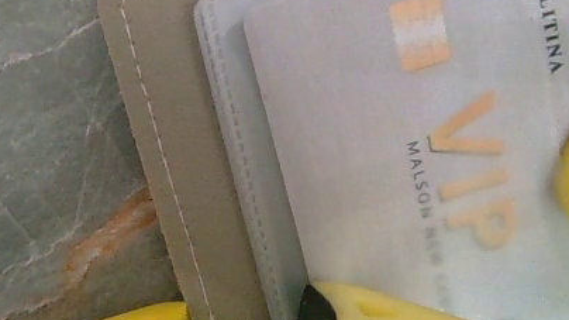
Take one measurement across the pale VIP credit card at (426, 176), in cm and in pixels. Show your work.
Physical size: about 4.7 cm
Edge pixels: (291, 207), (559, 147)
Size in the image = sqrt((559 - 291)^2 + (207 - 147)^2) = 275 px
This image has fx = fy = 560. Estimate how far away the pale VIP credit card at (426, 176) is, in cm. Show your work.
Distance from the camera = focal length * physical size / size in the image = 560 * 4.7 / 275 = 9.6 cm
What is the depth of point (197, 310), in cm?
9.2
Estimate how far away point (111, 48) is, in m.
0.089
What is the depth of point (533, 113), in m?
0.093
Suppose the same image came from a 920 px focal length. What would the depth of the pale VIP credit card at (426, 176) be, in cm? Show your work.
Distance from the camera = focal length * physical size / size in the image = 920 * 4.7 / 275 = 15.7 cm
